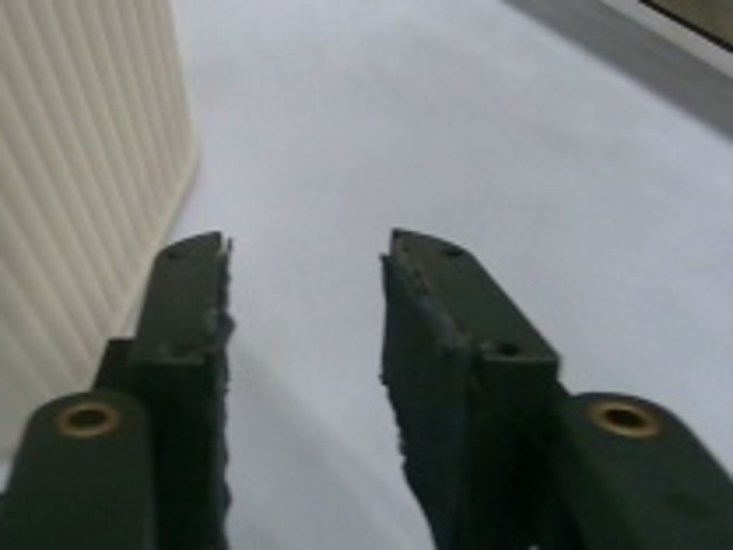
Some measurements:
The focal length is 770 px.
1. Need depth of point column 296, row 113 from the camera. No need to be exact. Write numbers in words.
Eighteen centimetres.
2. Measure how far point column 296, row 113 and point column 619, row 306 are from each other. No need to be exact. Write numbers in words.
Eight centimetres.
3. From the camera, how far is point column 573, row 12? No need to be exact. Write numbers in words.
Twenty centimetres.
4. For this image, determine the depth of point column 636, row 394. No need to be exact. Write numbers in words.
Fifteen centimetres.
